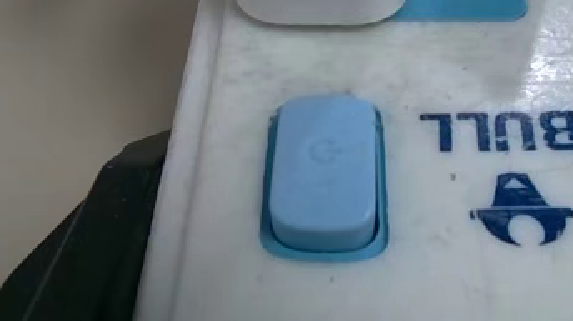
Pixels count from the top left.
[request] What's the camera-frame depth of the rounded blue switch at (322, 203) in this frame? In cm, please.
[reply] 6.7
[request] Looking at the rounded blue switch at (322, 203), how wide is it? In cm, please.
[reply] 1.1
